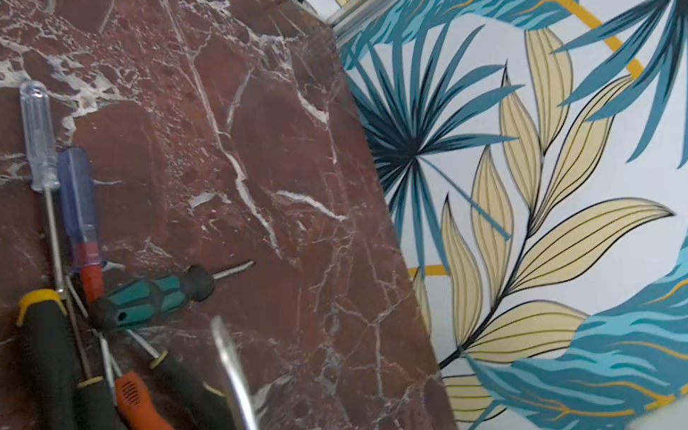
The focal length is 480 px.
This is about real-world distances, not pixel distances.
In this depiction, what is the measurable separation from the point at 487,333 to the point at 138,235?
20.53 inches

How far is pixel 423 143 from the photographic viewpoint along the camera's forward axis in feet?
2.551

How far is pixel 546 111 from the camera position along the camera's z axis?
0.669m

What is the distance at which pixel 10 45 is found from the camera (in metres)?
0.340

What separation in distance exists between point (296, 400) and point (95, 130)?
271 millimetres

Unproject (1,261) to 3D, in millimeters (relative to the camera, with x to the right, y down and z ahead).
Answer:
(-204, 26, 288)

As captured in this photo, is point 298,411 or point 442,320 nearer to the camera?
point 298,411

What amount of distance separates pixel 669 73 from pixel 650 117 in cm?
5.4

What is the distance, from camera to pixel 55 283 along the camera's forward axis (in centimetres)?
30.2

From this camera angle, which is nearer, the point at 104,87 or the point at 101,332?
the point at 101,332

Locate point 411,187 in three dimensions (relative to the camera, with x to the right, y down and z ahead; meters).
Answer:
(0.112, -0.042, 0.786)

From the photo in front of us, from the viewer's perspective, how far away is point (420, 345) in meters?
0.652

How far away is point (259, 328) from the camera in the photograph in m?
0.431

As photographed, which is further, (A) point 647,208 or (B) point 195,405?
(A) point 647,208

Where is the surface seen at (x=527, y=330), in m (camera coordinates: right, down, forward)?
(0.259, 0.152, 0.673)

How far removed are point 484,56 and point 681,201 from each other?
1.071ft

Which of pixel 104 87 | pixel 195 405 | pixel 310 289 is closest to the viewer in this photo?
pixel 195 405

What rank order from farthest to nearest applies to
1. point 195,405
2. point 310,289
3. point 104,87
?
point 310,289 > point 104,87 > point 195,405

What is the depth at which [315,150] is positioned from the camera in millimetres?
627

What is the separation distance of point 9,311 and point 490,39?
0.681 metres

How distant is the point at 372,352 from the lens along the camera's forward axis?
0.558 meters

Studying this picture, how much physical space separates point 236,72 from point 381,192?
11.31 inches

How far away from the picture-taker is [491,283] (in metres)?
0.705
